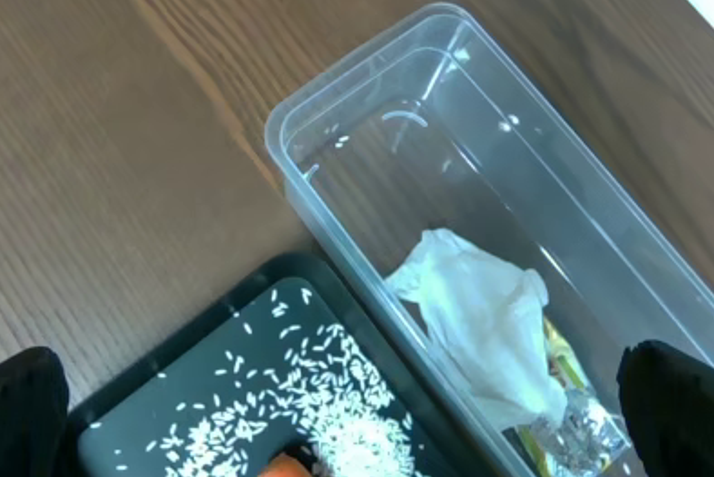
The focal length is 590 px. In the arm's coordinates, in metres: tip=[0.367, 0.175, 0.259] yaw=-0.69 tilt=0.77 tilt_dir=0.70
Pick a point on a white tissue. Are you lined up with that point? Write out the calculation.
White tissue: at (479, 296)
Going straight down, the gripper lands at: (265, 353)
Error right in the image ~ 0.126 m
Error up in the image ~ 0.034 m
Image right, in the arm's axes = (cos(yaw), sin(yaw)) = (cos(-0.69), sin(-0.69)) = (0.771, -0.637)
Image up, in the arm's axes = (-sin(yaw), cos(yaw)) = (0.637, 0.771)
Move = error right * image right + error up * image up = 0.126 * (0.771, -0.637) + 0.034 * (0.637, 0.771) = (0.119, -0.054) m
New position = tip + move = (0.367, 0.175) + (0.119, -0.054) = (0.486, 0.121) m
Length of the move = sqrt(0.119**2 + (-0.054)**2) = 0.131 m
Lined up (within 0.02 m)? 0.131 >= 0.02, so no
